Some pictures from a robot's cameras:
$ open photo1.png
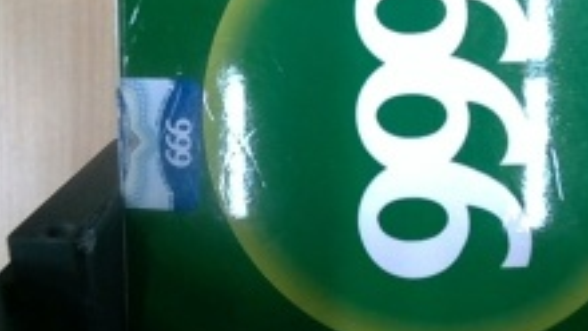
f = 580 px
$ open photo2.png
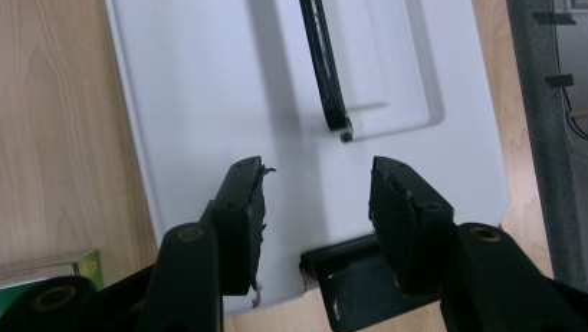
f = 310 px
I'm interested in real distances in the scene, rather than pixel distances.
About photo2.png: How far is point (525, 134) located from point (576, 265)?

1200 mm.

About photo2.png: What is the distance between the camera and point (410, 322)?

307 mm.

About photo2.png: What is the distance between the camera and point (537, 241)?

350 mm.

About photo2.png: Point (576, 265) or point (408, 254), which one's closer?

Point (408, 254).

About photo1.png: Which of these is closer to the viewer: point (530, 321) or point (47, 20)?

Point (530, 321).

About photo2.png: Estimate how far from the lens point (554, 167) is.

1150 mm.

